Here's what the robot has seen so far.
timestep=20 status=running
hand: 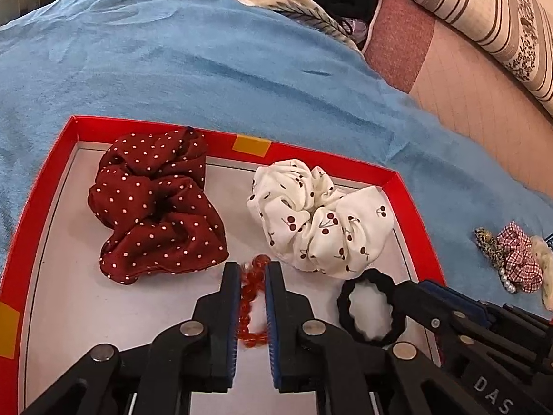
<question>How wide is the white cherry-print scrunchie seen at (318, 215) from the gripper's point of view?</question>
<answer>Approximately 6.0 cm.</answer>
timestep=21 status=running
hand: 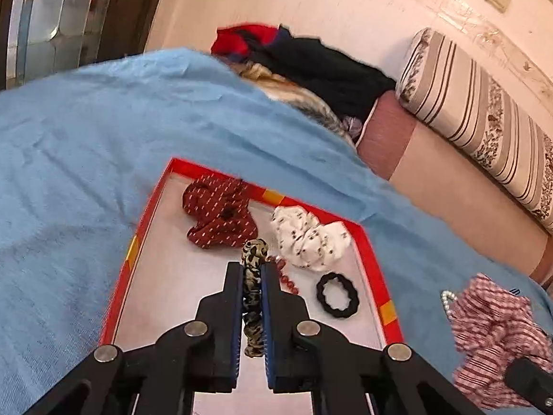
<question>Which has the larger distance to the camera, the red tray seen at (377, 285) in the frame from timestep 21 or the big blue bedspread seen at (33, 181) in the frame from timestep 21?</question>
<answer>The farther one is the red tray.</answer>
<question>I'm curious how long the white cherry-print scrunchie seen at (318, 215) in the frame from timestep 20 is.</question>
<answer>About 8.4 cm.</answer>
